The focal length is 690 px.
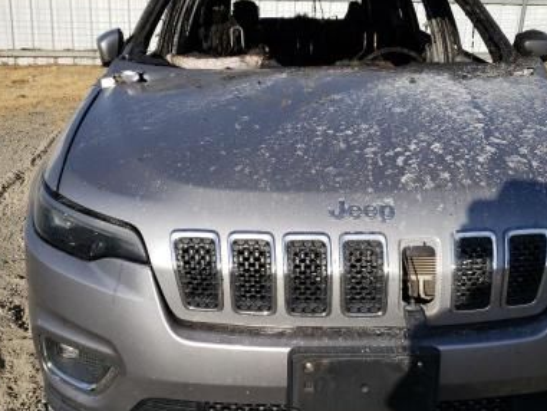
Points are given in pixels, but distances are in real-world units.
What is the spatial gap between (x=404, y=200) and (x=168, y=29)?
6.86 feet

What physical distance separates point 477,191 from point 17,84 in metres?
9.63

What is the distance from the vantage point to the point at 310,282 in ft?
5.60

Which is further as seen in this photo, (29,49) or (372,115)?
(29,49)

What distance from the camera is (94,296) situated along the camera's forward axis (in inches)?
70.7

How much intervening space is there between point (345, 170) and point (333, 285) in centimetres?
36

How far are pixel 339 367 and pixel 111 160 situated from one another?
0.91 m

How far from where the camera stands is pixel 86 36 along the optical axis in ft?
38.7

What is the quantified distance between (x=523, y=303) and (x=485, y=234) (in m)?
0.21

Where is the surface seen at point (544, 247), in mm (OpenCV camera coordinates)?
(699, 109, 1740)

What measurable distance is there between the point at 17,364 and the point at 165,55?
5.00 feet

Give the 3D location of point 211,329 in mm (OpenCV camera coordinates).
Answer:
(-154, 313, 1737)

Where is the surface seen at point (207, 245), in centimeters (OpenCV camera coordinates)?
(-16, 10, 173)

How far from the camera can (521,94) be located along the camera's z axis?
253 centimetres

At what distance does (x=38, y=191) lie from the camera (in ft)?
6.86

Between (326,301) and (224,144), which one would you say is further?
(224,144)

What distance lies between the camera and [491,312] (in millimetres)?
1730

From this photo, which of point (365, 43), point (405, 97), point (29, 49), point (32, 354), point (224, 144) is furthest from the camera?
point (29, 49)

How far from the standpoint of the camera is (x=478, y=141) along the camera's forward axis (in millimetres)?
2069

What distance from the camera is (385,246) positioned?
1697mm

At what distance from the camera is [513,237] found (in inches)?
67.9

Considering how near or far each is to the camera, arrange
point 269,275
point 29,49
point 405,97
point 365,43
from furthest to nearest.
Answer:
point 29,49 > point 365,43 > point 405,97 > point 269,275

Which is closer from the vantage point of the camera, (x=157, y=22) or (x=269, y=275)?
(x=269, y=275)
